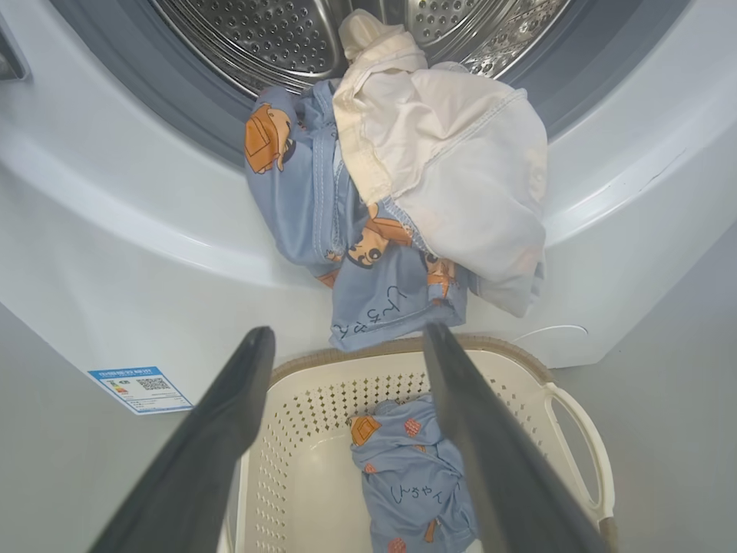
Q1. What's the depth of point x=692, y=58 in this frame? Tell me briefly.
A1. Estimated at 195 millimetres.

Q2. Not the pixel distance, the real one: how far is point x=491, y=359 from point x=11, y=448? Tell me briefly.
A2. About 547 millimetres, straight-line.

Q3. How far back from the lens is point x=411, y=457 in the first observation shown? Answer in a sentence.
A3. Point x=411, y=457 in the first observation shown sits about 391 millimetres away.

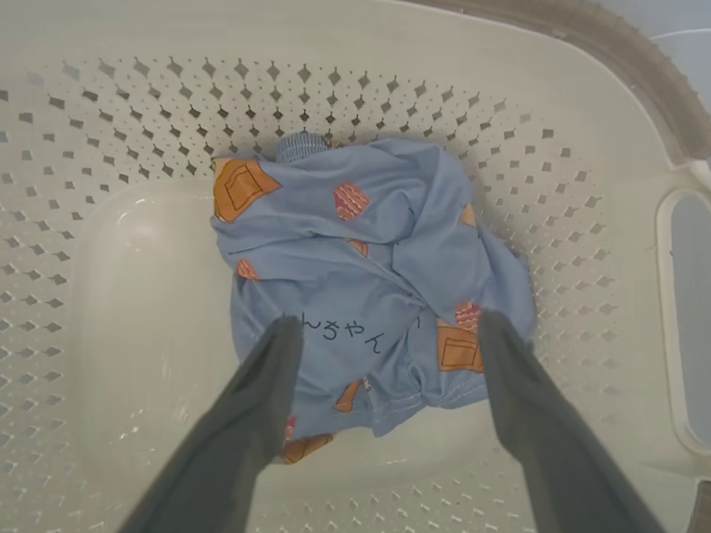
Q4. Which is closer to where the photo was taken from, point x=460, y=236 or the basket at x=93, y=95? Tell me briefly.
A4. the basket at x=93, y=95

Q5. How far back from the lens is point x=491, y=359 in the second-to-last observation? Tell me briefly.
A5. 372 millimetres or so.

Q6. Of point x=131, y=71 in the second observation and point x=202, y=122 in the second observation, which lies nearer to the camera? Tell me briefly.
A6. Closer: point x=131, y=71 in the second observation

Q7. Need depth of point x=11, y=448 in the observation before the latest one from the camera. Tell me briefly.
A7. Looks like 408 millimetres.

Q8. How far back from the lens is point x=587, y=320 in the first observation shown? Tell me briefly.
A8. Maybe 359 millimetres.

